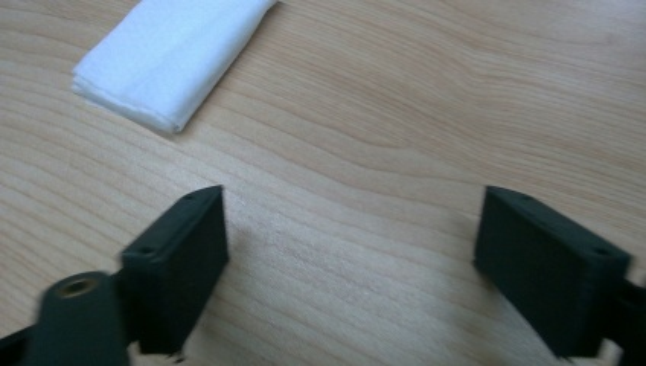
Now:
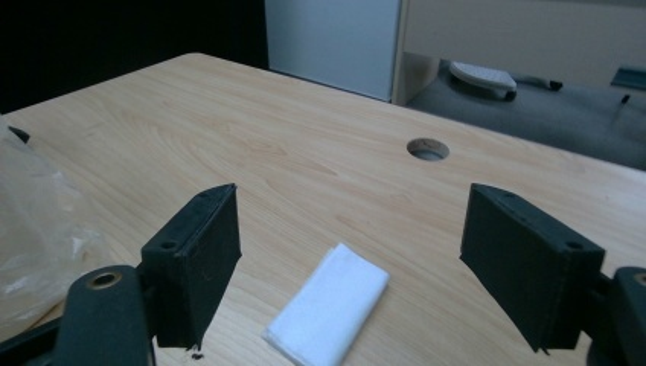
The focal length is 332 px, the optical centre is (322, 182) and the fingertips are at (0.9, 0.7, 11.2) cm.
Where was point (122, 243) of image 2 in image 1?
out of view
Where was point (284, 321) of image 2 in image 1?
[98, 57]
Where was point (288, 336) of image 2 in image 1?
[109, 77]
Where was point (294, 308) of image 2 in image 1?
[117, 41]
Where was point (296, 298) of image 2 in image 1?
[114, 29]
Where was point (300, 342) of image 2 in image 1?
[127, 82]
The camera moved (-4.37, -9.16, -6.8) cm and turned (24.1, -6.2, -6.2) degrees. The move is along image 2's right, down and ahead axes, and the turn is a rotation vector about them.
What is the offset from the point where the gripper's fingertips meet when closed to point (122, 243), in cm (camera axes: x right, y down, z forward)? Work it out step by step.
Match in image 1: out of view, so can't triangulate
Depth by eye ≈ 29.2 cm
Right of the camera = (x − centre x) × depth / focal length = (122 − 322) × 29.2 / 332 = -17.6 cm
Down from the camera = (y − centre y) × depth / focal length = (243 − 182) × 29.2 / 332 = 5.4 cm
Offset = (right, down, depth) − fingertips = (-17.6, 5.4, 29.2) − (0.9, 0.7, 11.2) = (-18.5, 4.7, 18.0) cm
Between the fingers? no
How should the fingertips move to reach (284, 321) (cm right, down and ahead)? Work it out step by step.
Match in image 1: (98, 57)
Lens distortion: small
With the camera's turn undone = (98, 57) rotated by (-24.1, 6.2, 6.2) degrees = (166, 186)
Disparity in y = 186 − 321 = -135 px
Pixels from centre = 186 − 182 = 4 px
Depth = (focal length × move down − pixels from centre × move ahead) / disparity = (332 × (-9.16) − 4 × (-6.8)) / (-135) = (-3041.12 − (-27.2)) / (-135) = -3013.92 / (-135) = 22.3 cm
Right of the camera = (x − centre x) × depth / focal length = (284 − 322) × 22.3 / 332 = -2.6 cm
Down from the camera = (y − centre y) × depth / focal length = (321 − 182) × 22.3 / 332 = 9.3 cm
Offset = (right, down, depth) − fingertips = (-2.6, 9.3, 22.3) − (0.9, 0.7, 11.2) = (-3.5, 8.6, 11.1) cm
Between the fingers? no
